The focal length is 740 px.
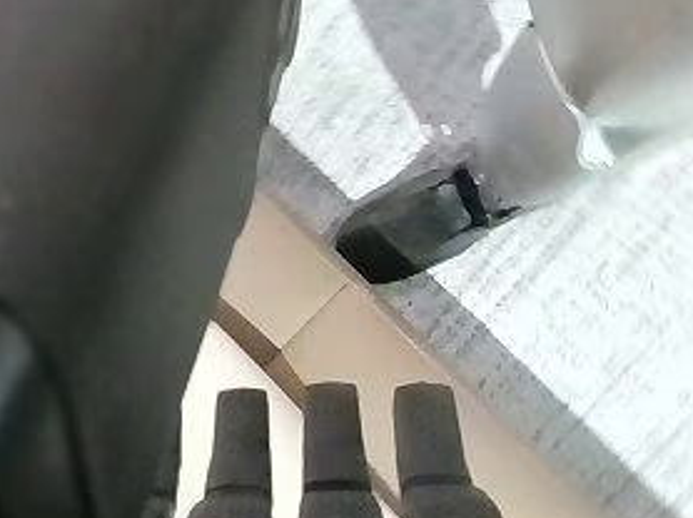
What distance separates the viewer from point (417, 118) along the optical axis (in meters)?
0.682

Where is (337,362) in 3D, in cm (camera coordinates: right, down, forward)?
(-0.4, 5.5, 40.3)

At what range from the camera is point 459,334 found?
67.6cm

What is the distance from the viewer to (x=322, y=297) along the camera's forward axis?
0.425 metres

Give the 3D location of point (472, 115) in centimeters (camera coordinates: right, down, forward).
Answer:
(10.0, -11.5, 67.6)

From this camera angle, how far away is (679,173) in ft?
2.159

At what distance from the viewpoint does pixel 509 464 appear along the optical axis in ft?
1.383

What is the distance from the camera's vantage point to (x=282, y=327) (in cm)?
40.0

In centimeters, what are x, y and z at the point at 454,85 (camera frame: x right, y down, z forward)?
(8.5, -14.0, 67.8)

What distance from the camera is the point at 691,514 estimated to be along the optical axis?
670mm

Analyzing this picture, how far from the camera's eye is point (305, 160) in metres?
0.689

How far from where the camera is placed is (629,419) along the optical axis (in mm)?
670
